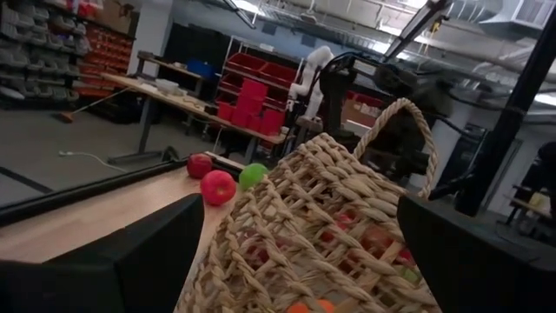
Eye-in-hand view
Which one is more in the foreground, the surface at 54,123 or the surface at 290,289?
The surface at 290,289 is closer.

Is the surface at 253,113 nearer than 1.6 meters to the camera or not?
no

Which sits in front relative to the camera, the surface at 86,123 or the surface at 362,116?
The surface at 362,116 is nearer the lens.

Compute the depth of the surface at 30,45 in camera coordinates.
Around 3.28 meters.

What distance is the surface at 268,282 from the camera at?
Looks like 0.17 meters.

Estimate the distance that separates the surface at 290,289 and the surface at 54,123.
roughly 4.06 meters

